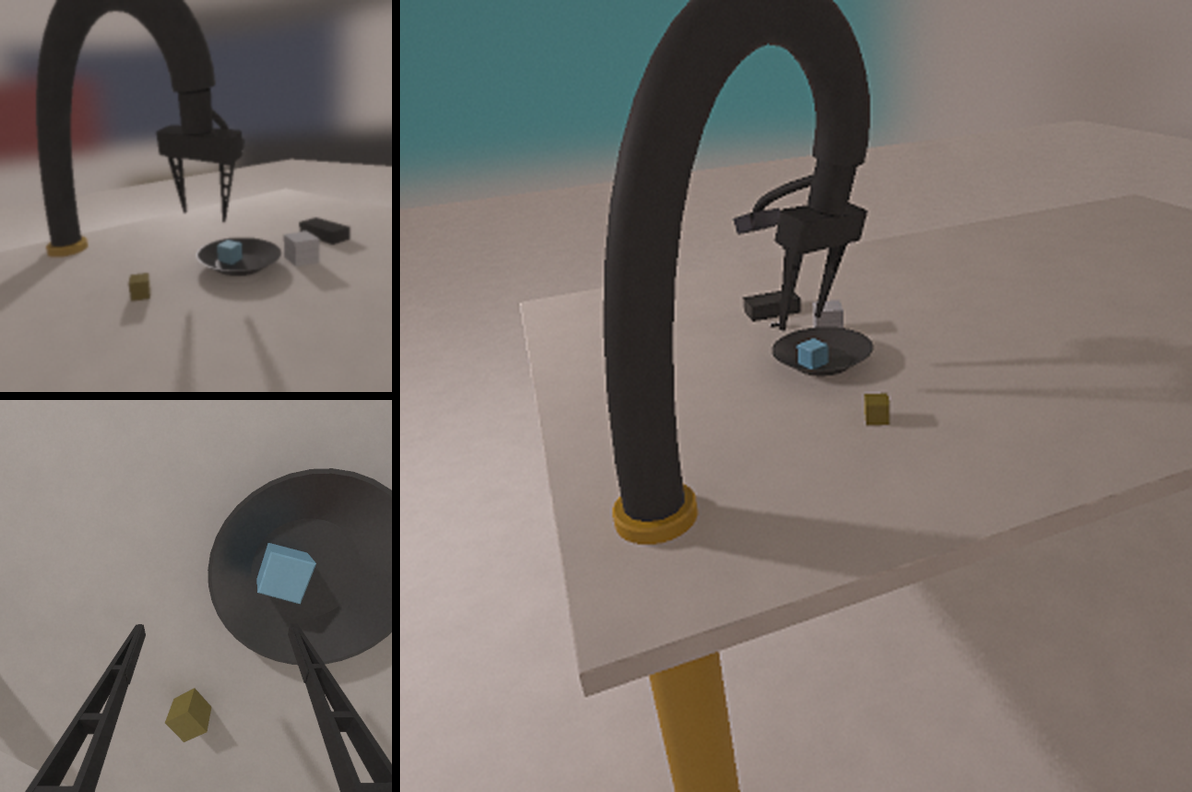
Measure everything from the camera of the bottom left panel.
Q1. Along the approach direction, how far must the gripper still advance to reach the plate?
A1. Approximately 0.075 m.

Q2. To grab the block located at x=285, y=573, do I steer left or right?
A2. Right, that's it.

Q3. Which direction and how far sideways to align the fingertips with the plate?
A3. Maybe 0.101 m right.

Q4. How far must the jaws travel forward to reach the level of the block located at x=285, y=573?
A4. 0.049 m.

